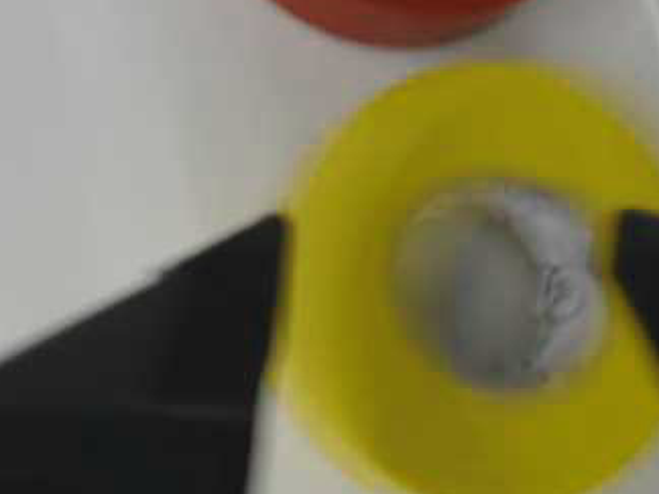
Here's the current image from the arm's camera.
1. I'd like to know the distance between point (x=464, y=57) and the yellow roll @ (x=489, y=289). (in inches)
~1.8 inches
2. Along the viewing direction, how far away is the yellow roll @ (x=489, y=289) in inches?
~9.5 inches
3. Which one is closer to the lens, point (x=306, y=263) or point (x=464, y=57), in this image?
point (x=306, y=263)
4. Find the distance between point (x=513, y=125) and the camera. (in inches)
~9.0 inches
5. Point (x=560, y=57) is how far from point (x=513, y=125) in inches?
~1.6 inches
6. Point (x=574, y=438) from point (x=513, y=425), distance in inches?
~0.4 inches
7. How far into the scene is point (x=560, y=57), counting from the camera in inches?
~10.3 inches
